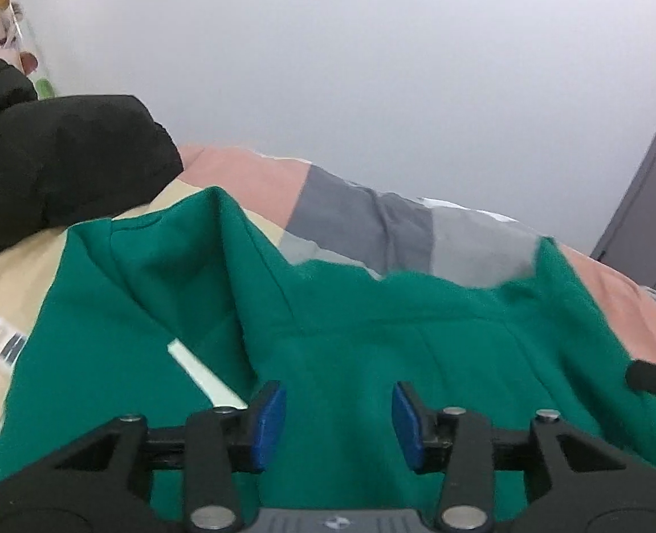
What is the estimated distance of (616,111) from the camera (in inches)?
49.15

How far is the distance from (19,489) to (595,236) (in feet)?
6.38

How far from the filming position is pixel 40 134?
28.7cm

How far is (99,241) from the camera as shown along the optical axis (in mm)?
240

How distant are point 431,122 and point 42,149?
1.29 metres

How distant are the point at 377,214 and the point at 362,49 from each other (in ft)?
3.28

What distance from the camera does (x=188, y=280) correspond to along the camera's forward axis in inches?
10.08

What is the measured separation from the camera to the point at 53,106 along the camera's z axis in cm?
30.7

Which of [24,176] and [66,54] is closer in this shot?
[24,176]

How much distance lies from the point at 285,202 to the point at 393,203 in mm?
129

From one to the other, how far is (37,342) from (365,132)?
1351 mm

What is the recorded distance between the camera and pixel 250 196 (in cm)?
43.8

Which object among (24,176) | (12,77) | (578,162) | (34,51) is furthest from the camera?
(578,162)

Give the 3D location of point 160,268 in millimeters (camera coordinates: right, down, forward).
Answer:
(-100, 0, 242)

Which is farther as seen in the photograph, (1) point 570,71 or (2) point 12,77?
(1) point 570,71

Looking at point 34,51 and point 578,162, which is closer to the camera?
point 34,51

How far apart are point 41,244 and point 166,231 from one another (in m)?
0.15

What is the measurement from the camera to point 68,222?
0.32 meters

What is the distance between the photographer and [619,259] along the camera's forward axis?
1.43 meters

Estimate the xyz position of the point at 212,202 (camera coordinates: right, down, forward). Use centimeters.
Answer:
(-7.4, -4.2, 26.4)

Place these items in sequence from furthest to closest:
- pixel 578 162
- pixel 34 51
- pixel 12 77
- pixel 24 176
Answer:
1. pixel 578 162
2. pixel 34 51
3. pixel 12 77
4. pixel 24 176

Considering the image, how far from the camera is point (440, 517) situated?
0.187ft

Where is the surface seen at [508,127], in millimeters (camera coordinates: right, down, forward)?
(625, -500, 1354)
